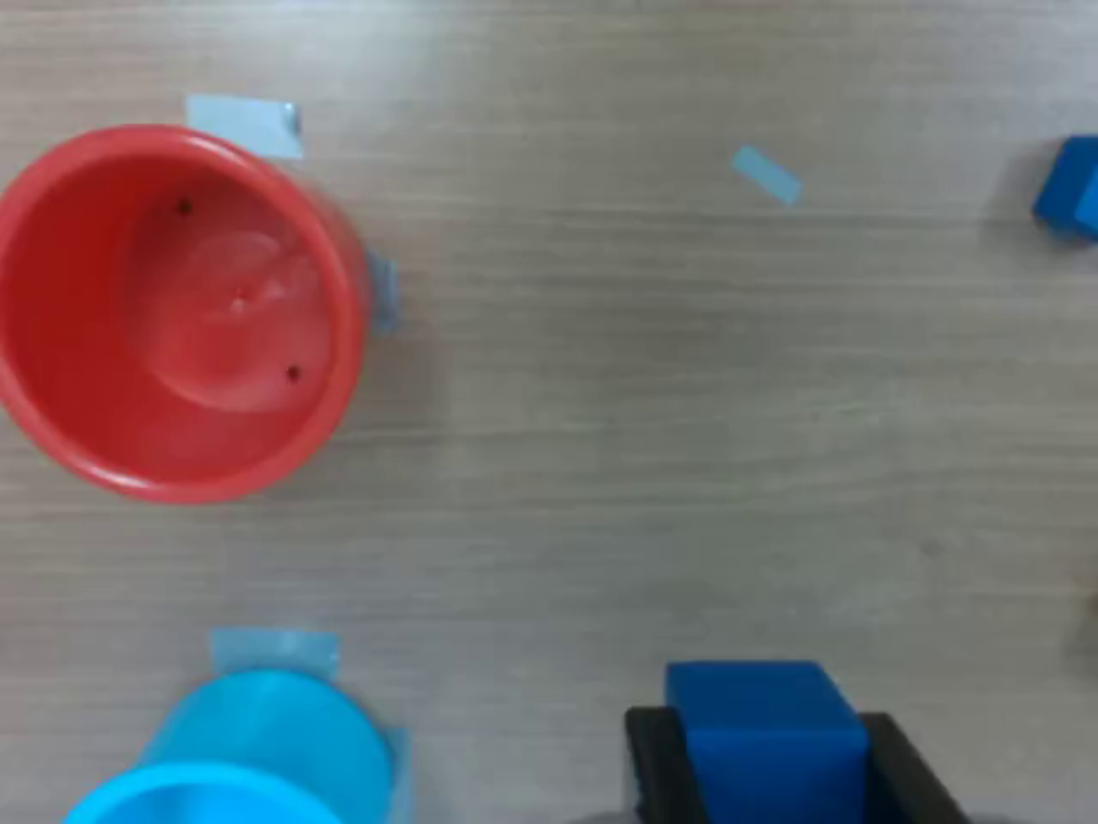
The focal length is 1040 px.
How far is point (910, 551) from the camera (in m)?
0.357
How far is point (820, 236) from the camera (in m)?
0.329
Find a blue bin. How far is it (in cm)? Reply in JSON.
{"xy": [268, 745], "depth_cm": 31.1}
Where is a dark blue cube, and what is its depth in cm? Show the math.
Position in the image: (776, 742)
Endpoints: (687, 743), (867, 743)
Span in the image = 867 - 687 = 180 px
Actual span ~ 2.5 cm
Depth = focal length * actual span / span in the image = 1040 * 2.5 / 180 = 14.4 cm
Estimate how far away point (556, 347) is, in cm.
33.9
